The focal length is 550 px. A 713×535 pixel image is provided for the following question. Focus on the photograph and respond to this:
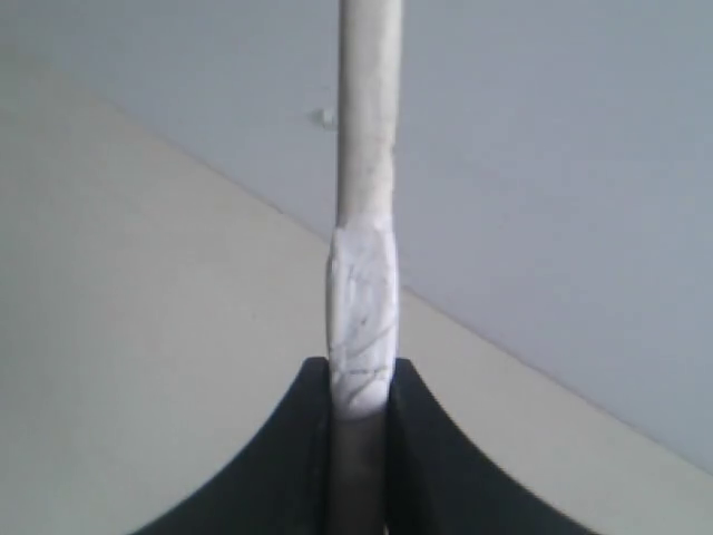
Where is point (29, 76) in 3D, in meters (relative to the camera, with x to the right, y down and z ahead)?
(-0.391, -0.204, 0.667)

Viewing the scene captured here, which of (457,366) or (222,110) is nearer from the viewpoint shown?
(457,366)

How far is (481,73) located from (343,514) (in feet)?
1.141

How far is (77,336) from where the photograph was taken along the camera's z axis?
0.433 m

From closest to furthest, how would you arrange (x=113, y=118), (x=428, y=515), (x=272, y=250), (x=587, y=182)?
1. (x=428, y=515)
2. (x=587, y=182)
3. (x=272, y=250)
4. (x=113, y=118)

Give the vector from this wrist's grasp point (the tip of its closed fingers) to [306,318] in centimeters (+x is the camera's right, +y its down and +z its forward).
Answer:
(-4.2, 3.3, 37.0)

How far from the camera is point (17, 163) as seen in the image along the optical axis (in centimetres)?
55.7

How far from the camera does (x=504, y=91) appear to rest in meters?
0.386

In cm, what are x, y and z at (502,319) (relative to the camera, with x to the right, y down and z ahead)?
(13.2, 6.6, 49.1)

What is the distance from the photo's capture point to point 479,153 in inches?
16.53

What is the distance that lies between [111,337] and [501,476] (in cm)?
42.3

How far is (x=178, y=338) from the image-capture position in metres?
0.450

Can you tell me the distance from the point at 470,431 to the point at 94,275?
34.2cm

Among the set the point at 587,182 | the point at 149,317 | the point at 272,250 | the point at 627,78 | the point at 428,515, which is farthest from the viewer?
the point at 272,250

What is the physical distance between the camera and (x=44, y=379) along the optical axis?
0.402 meters

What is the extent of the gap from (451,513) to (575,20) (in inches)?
13.66

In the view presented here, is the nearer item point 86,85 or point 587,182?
point 587,182

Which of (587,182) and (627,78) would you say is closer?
(627,78)

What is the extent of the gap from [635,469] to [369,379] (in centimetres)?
43.9

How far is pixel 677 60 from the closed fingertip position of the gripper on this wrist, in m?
0.307

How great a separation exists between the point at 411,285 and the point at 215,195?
9.03 inches

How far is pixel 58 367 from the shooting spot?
1.349 feet

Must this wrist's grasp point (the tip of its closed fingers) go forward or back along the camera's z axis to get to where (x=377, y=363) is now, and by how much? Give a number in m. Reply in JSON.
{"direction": "back", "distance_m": 0.023}

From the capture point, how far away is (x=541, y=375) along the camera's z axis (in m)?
0.497

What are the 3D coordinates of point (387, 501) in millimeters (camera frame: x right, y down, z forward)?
(6, 47, 102)

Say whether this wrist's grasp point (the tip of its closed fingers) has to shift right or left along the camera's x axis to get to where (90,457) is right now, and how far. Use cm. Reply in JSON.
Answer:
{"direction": "left", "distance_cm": 17.6}

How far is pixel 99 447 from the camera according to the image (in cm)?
37.6
